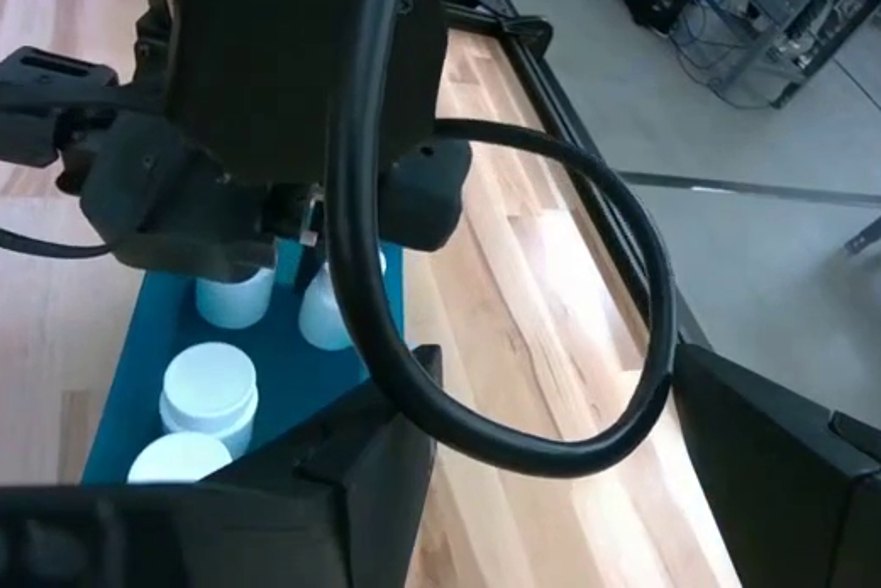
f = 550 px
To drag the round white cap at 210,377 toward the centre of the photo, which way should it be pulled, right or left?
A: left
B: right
B: right
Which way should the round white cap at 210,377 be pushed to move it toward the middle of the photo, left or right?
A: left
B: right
B: right
